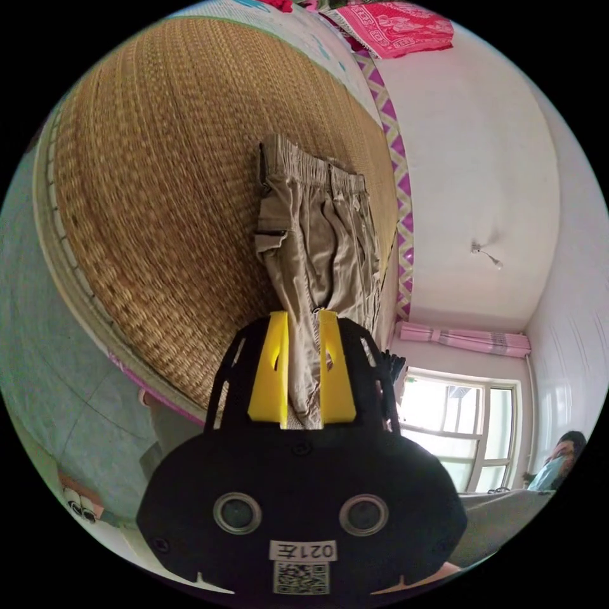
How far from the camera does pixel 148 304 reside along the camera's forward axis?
0.291 feet

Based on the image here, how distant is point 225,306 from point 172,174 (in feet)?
0.370

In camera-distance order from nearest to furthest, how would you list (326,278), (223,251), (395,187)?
(223,251), (326,278), (395,187)

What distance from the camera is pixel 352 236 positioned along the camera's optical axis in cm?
26.4

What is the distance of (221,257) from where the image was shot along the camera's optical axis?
0.440 ft

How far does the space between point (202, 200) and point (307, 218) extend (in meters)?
0.117

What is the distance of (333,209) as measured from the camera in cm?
23.8

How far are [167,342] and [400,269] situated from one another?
2270 mm

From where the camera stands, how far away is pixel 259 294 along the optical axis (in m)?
0.176

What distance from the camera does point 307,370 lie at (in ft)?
0.810

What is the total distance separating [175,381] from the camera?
108 mm

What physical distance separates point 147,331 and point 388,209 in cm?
124.0

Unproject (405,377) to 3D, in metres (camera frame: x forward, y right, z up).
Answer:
(1.862, 1.183, -0.810)

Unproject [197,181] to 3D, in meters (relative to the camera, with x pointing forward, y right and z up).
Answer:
(0.101, -0.083, 0.098)

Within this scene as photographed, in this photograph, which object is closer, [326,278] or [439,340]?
[326,278]

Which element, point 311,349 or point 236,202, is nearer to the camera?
point 236,202

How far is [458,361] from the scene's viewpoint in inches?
65.97

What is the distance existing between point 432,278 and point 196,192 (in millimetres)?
2334

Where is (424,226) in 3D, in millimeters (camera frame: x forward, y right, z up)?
(1479, 1213, 847)

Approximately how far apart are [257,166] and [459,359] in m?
2.616

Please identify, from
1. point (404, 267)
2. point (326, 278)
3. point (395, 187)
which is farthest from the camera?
point (404, 267)

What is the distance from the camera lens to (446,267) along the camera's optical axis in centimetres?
161.0

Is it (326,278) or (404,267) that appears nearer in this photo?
(326,278)
